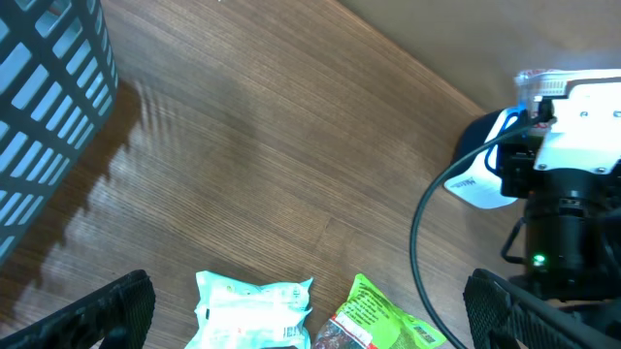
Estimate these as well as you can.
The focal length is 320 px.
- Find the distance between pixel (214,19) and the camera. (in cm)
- roughly 38.9cm
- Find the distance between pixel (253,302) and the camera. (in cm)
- roughly 31.4cm
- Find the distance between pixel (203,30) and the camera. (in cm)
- roughly 38.1cm
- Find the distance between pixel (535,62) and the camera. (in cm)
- roughly 40.7cm
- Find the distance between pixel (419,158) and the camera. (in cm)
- roughly 45.1cm
